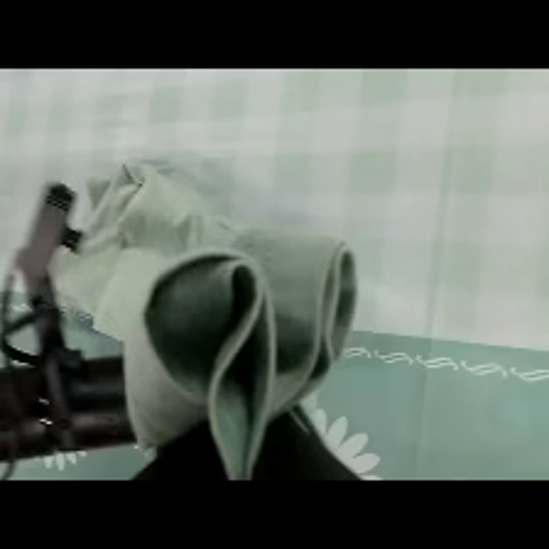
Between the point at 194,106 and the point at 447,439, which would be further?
the point at 194,106

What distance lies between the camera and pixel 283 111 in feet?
1.759

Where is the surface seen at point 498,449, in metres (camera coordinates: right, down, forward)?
(0.189, 0.105, 0.410)

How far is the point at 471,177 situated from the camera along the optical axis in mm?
439

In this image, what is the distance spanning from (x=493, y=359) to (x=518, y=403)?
0.115 feet

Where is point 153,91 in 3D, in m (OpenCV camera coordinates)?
(-0.094, -0.236, 0.622)

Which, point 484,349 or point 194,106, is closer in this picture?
point 484,349

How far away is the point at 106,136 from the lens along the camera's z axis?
648 mm

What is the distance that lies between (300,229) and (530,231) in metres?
0.186

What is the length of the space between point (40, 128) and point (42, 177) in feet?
0.230

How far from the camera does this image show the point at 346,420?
46.5cm

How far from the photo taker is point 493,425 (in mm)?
414

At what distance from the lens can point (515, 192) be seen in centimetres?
42.4

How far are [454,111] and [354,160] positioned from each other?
8.7 centimetres

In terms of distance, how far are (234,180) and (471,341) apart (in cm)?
27.0

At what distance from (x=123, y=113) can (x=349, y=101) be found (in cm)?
27.1

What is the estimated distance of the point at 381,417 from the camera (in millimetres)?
452

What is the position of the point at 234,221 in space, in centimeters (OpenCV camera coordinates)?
(-0.4, -8.1, 54.5)

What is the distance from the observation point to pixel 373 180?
0.479m

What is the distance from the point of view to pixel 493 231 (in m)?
0.428

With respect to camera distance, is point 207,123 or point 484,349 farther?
point 207,123
